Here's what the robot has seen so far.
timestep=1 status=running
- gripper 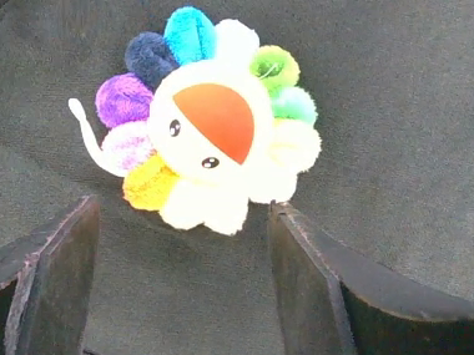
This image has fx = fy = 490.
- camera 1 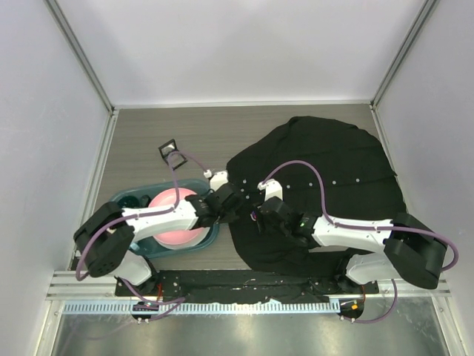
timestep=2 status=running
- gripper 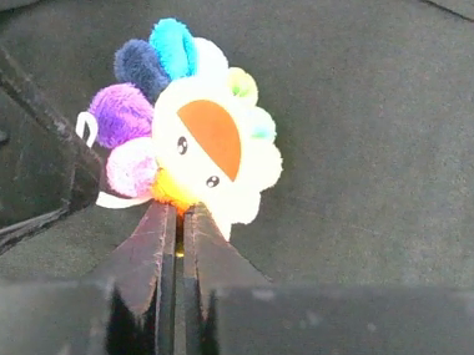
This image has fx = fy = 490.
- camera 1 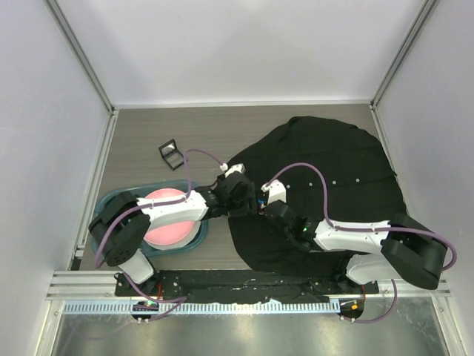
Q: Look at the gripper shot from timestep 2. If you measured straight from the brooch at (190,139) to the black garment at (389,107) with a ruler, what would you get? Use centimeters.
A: 7.9 centimetres
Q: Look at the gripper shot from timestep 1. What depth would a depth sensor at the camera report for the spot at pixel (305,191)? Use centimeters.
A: 17.4 centimetres
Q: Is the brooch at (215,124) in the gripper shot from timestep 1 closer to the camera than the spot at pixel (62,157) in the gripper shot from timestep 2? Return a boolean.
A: False
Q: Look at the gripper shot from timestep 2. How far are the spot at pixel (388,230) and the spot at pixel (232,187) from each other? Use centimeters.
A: 6.3 centimetres
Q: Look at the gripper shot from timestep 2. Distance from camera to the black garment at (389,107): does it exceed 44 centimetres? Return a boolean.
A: False
